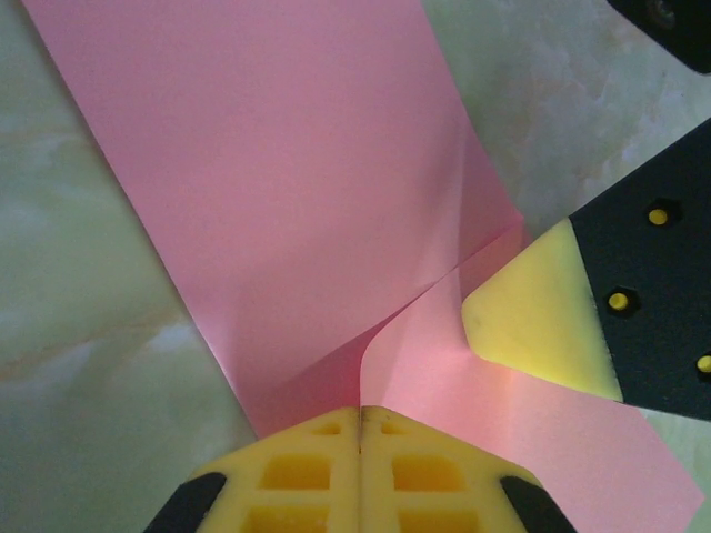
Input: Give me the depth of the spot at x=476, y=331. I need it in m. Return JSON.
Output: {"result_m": 0.115}
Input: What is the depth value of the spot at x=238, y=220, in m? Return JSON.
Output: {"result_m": 0.097}
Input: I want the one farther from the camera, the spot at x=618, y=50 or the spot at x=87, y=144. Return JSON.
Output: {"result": "spot at x=618, y=50"}
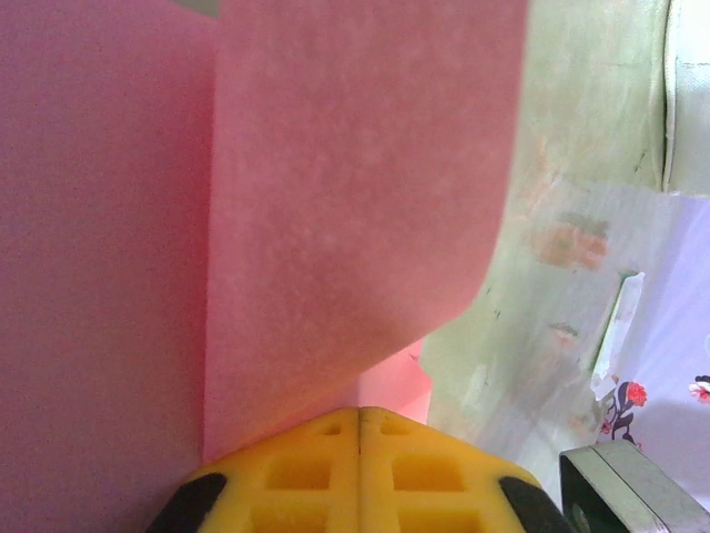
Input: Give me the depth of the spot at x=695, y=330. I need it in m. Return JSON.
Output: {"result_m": 0.555}
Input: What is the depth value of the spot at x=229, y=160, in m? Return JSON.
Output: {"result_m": 0.053}
